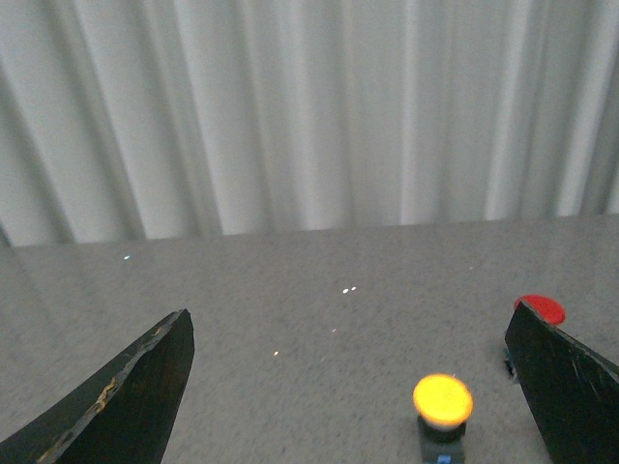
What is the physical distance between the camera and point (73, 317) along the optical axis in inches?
20.19

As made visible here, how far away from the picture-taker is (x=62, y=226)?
723 millimetres

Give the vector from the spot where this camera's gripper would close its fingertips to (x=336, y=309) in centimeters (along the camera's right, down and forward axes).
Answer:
(2.2, 6.9, 36.6)

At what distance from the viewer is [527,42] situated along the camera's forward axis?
0.523 metres

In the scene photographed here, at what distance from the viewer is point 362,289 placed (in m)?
0.499

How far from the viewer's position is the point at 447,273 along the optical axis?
512 mm

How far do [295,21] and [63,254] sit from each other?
56.0 cm

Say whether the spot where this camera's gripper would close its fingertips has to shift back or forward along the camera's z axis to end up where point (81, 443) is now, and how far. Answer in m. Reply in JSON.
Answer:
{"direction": "back", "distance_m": 0.042}

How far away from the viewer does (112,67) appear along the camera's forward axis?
22.61 inches

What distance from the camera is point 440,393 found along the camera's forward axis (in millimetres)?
263

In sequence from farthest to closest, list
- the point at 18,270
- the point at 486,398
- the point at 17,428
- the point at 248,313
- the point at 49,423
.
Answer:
the point at 18,270
the point at 248,313
the point at 17,428
the point at 486,398
the point at 49,423

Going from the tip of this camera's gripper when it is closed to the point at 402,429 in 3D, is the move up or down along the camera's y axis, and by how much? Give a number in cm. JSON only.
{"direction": "down", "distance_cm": 14.1}

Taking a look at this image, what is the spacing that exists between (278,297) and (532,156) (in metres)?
0.459

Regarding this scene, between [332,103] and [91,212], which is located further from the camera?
[91,212]

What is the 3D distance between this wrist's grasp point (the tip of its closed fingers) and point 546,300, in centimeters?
30.0

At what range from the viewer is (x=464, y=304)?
1.482ft

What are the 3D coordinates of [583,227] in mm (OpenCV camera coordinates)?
(415, -15, 579)

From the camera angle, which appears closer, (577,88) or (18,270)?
(577,88)

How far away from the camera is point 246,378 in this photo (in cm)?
38.7

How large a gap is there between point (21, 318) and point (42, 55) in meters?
0.390

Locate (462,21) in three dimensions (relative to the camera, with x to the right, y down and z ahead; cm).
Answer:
(21.0, -29.6, 52.4)

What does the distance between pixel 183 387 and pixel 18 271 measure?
28.58 inches

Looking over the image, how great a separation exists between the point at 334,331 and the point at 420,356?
0.097 meters

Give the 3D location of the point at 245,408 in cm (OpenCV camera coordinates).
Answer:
(-5.9, 15.8, 35.5)

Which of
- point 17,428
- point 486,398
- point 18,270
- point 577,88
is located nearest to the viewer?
point 486,398

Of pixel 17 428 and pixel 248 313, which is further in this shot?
pixel 248 313

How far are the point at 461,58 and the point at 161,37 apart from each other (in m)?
0.437
